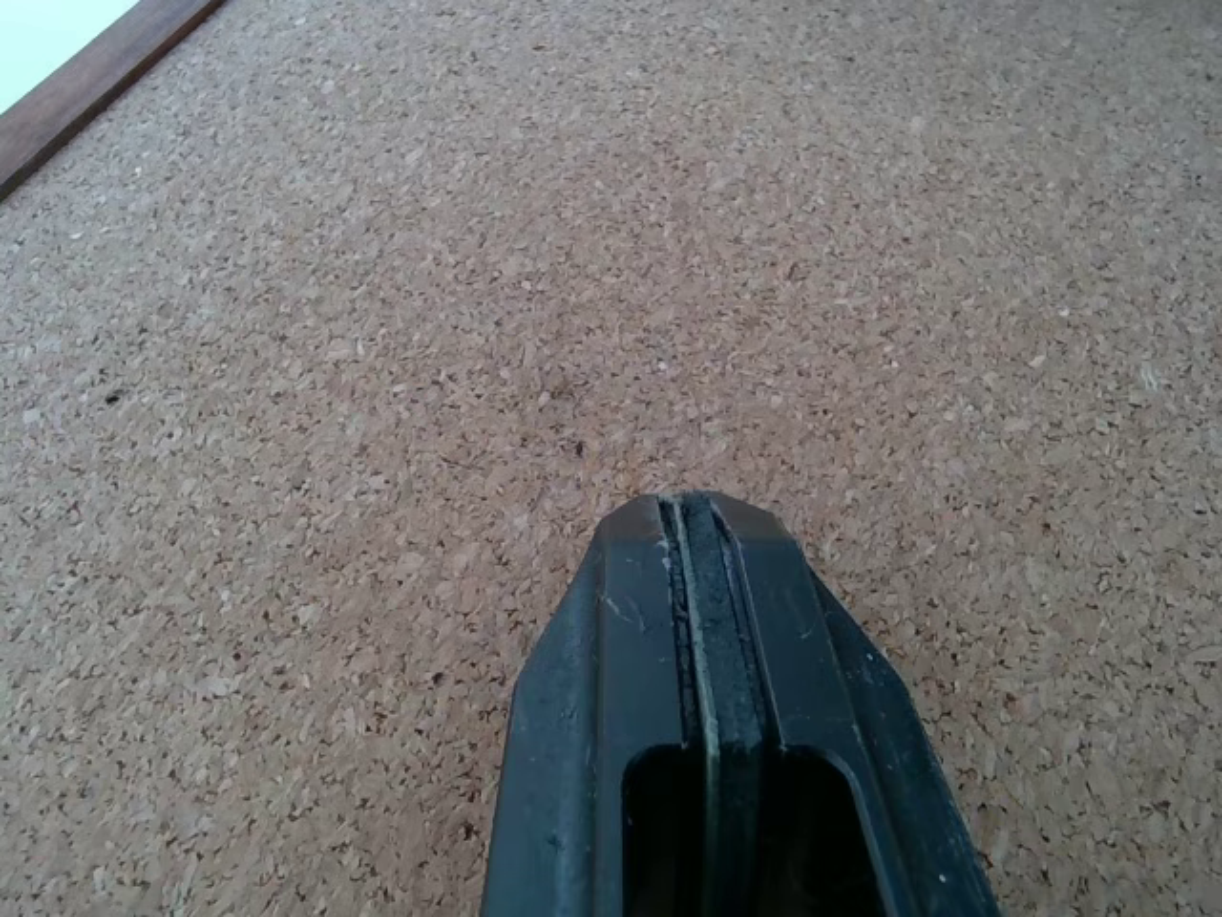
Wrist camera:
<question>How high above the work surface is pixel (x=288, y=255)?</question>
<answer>roughly 0.0 centimeters</answer>
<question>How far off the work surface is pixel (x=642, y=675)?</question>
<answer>roughly 3.6 centimeters</answer>
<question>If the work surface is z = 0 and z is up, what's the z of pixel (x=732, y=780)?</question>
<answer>roughly 3.5 centimeters</answer>
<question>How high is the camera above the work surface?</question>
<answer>roughly 10.0 centimeters</answer>
